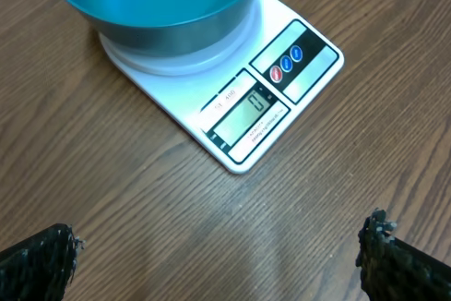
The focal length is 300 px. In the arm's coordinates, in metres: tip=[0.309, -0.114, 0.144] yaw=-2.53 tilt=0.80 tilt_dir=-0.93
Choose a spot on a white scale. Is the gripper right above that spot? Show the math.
White scale: pixel (236, 89)
Spot straight below the gripper: (223, 242)
Offset right in the image ~ 0.010 m
Offset up in the image ~ 0.125 m
Image right, in the arm's axes = (cos(yaw), sin(yaw)) = (cos(-2.53), sin(-2.53)) = (-0.819, -0.574)
Image up, in the arm's axes = (-sin(yaw), cos(yaw)) = (0.574, -0.819)
Move = offset right * image right + offset up * image up = 0.010 * (-0.819, -0.574) + 0.125 * (0.574, -0.819) = (0.064, -0.108) m
Goal = tip + move = (0.309, -0.114) + (0.064, -0.108) = (0.373, -0.222) m
Distance to move = sqrt(0.064**2 + (-0.108)**2) = 0.126 m
Lined up (within 0.02 m)? 0.126 >= 0.02, so no
